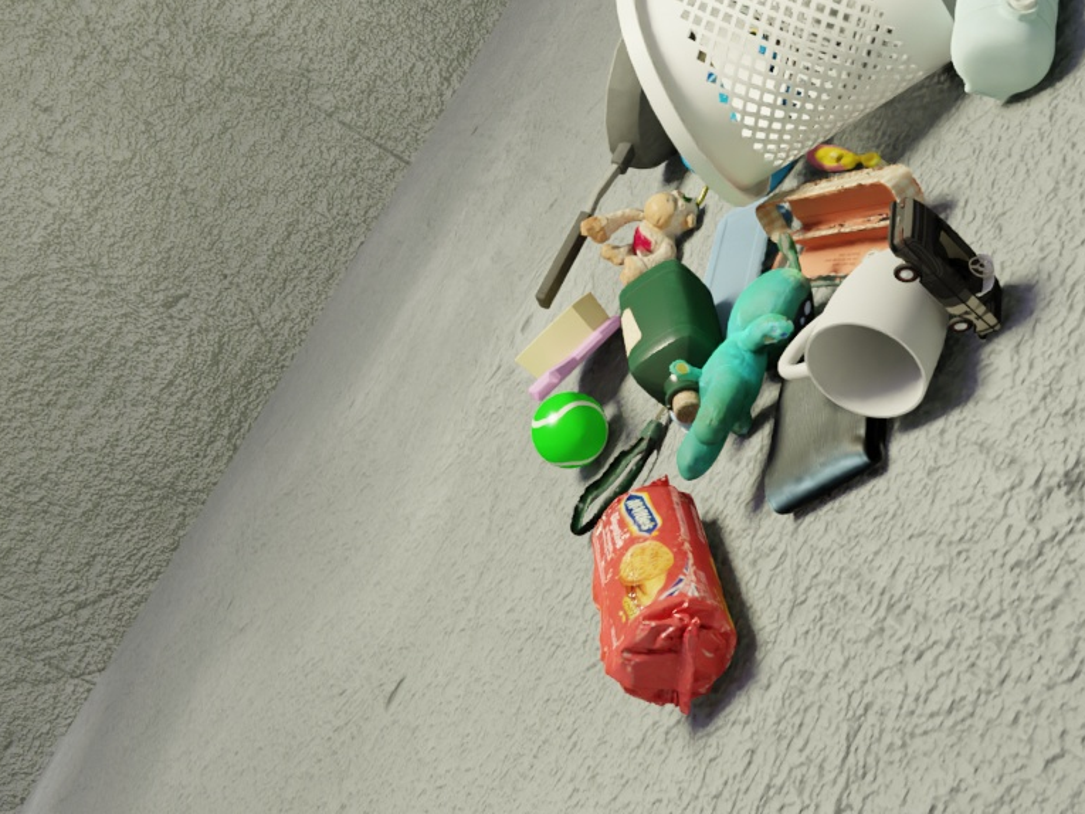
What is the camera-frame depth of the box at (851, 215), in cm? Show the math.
Opposite edges: (799, 259), (918, 180)
Physical size across the view ~ 10.0 cm
Size in pixels = sqrt((918 - 799)**2 + (259 - 180)**2) = 143 px
Focal length ~ 1300 px
Depth = focal length * physical size / size in pixels = 1300 * 10.0 / 143 = 90.9 cm
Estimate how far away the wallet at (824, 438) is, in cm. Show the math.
Opposite edges: (793, 380), (793, 512)
Physical size across the view ~ 8.2 cm
Size in pixels = 512 - 380 = 132 px
Depth = focal length * physical size / size in pixels = 1300 * 8.2 / 132 = 80.8 cm
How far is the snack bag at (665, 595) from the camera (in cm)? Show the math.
Opposite edges: (621, 495), (689, 711)
Physical size across the view ~ 14.2 cm
Size in pixels = sqrt((689 - 621)**2 + (711 - 495)**2) = 226 px
Depth = focal length * physical size / size in pixels = 1300 * 14.2 / 226 = 81.7 cm
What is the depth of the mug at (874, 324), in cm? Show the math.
Opposite edges: (890, 251), (782, 377)
Physical size across the view ~ 9.8 cm
Size in pixels = sqrt((890 - 782)**2 + (377 - 251)**2) = 166 px
Depth = focal length * physical size / size in pixels = 1300 * 9.8 / 166 = 76.7 cm
